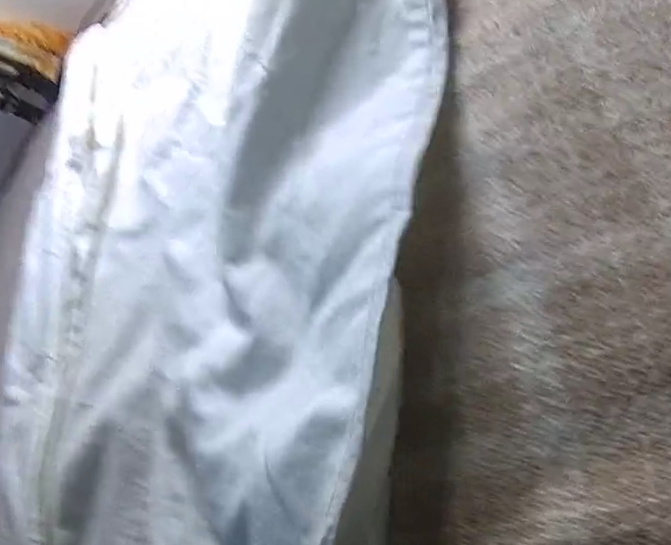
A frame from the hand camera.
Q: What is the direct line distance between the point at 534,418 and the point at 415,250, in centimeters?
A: 6.2cm.
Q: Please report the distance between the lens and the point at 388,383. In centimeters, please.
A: 13.1cm.
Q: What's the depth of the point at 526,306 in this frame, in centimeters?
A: 13.2cm.
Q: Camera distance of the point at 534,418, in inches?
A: 4.7in.
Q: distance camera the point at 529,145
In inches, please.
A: 5.8in.
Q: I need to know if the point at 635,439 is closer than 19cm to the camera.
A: Yes.
